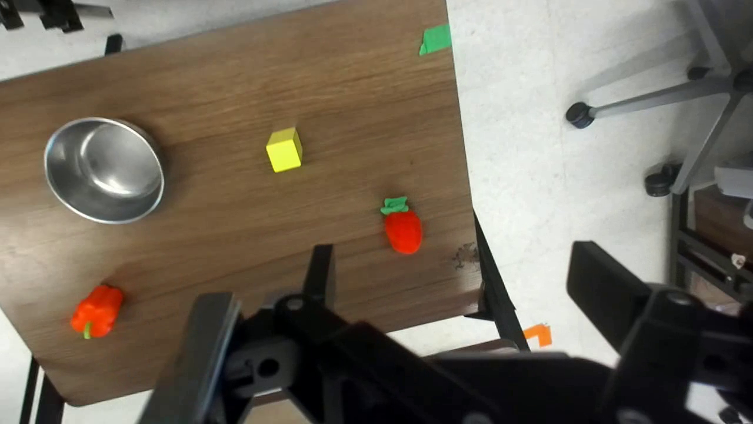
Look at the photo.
the toy at column 283, row 145, width
A: 151 mm
B: 17 mm
C: 73 mm
D: 36 mm
D
Looking at this photo, what's the depth of the pepper at column 92, row 321?
A: 255 mm
B: 516 mm
B
